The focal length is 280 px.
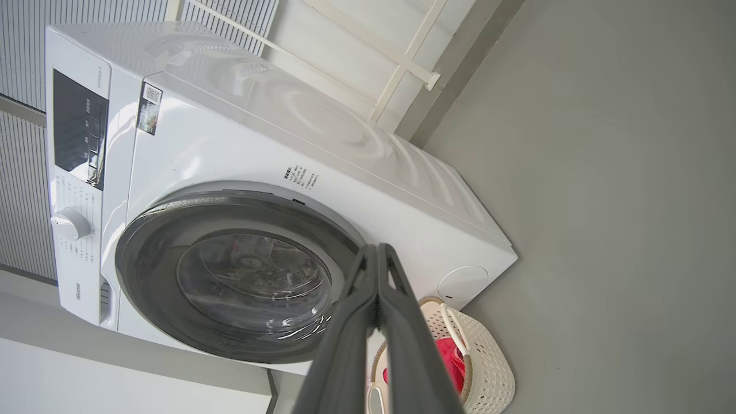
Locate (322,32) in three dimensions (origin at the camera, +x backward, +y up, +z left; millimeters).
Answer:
(-1120, 799, 176)

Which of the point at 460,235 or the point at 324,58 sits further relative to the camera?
the point at 324,58

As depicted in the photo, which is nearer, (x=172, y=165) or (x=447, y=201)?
(x=172, y=165)

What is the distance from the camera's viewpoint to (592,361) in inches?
15.93

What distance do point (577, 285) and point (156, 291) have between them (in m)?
0.75

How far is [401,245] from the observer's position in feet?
1.71

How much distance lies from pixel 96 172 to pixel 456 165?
0.91 metres

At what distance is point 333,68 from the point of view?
1.20 meters

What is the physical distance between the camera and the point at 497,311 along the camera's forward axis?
595mm

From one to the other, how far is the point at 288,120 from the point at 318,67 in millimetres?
864

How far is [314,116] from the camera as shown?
1.919 feet

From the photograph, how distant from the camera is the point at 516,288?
1.878 feet

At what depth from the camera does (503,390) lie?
1.534 feet

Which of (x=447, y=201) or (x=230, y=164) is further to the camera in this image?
(x=447, y=201)

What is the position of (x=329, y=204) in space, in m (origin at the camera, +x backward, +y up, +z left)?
(-0.465, 0.043, 0.062)

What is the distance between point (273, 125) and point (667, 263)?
23.65 inches

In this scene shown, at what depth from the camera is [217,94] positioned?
1.369ft

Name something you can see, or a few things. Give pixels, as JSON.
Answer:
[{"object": "washing machine", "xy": [321, 115]}]
